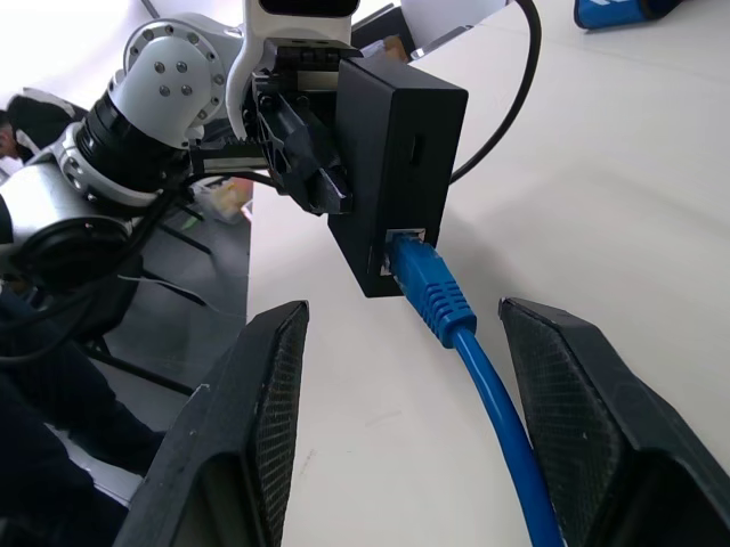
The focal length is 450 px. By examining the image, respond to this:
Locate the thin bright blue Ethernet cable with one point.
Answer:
[448, 307]

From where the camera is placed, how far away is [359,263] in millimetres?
144

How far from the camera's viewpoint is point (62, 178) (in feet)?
0.89

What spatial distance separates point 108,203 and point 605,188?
30.4 cm

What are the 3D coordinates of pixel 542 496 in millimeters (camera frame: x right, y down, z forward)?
(30, 37, 73)

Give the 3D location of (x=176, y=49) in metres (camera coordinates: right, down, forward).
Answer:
(-0.096, -0.117, 0.233)

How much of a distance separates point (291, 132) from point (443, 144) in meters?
0.06

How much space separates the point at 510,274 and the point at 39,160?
29.8cm

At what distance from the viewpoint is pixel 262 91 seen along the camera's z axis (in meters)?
0.17

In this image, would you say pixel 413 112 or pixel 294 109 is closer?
pixel 413 112

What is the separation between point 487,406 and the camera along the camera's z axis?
0.09 meters

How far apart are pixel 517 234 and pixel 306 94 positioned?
166mm

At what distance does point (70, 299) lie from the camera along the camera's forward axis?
0.29 m

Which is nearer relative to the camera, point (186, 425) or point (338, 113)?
point (186, 425)

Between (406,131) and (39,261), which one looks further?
(39,261)

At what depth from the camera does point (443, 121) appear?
0.396 feet

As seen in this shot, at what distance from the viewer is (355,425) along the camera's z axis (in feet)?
0.77

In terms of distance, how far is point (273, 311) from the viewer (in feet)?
0.28
